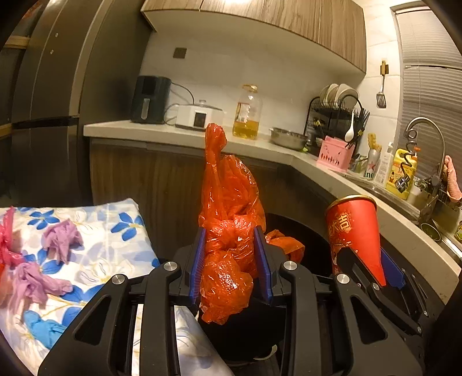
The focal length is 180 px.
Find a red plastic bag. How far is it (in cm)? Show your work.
Pixel: (231, 212)
Endpoints: (198, 224), (265, 224)
Size in the image = 265 - 198 = 67 px
Actual size ≈ 5.3 cm
Depth = focal length · actual size / size in the image = 180 · 5.3 / 67 = 14.2 cm
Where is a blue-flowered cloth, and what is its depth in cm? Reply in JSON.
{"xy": [116, 245], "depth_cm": 27.2}
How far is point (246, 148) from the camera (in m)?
0.712
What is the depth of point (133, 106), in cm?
85.1
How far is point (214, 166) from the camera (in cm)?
13.4
